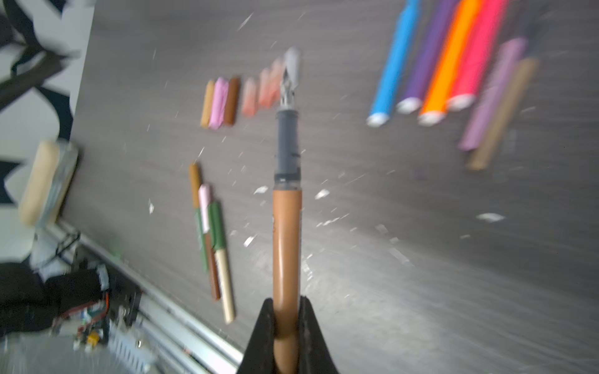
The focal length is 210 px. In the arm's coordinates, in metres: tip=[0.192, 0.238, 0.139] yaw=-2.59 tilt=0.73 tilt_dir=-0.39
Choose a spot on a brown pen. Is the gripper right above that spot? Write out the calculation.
Brown pen: at (287, 242)
Spot straight below the gripper: (284, 308)
Offset right in the image ≈ 0.010 m
Offset up in the image ≈ 0.030 m
Image right, in the arm's axes = (cos(yaw), sin(yaw)) = (cos(-2.59), sin(-2.59)) = (-0.852, -0.524)
Image up, in the arm's axes = (-sin(yaw), cos(yaw)) = (0.524, -0.852)
Move = offset right * image right + offset up * image up = 0.010 * (-0.852, -0.524) + 0.030 * (0.524, -0.852) = (0.007, -0.031) m
New position = tip + move = (0.192, 0.238) + (0.007, -0.031) = (0.199, 0.207) m
Distance to move = sqrt(0.007^2 + (-0.031)^2) = 0.032 m
Lined up (within 0.02 m)? 0.032 >= 0.02, so no
